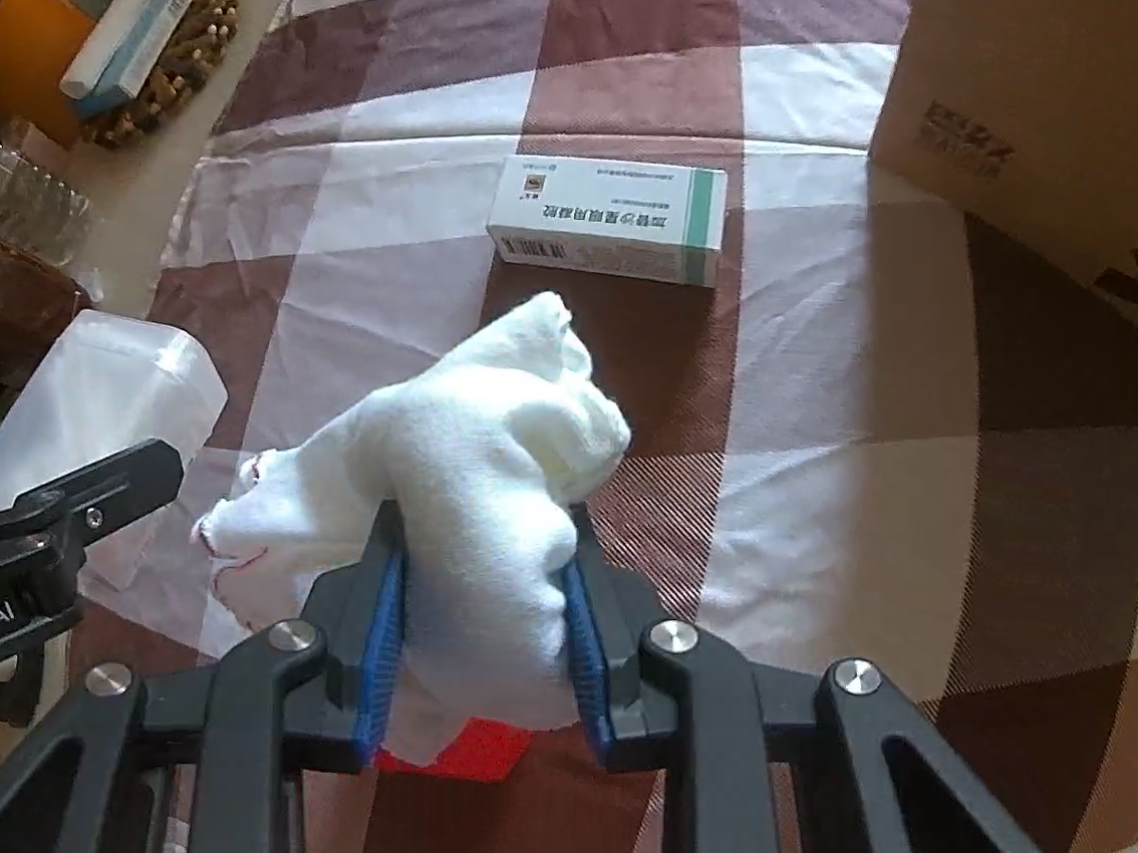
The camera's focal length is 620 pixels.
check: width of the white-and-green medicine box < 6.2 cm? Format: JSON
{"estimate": true}
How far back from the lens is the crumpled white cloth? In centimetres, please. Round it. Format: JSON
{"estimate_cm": 10}
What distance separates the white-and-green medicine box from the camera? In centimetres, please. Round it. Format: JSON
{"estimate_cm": 22}
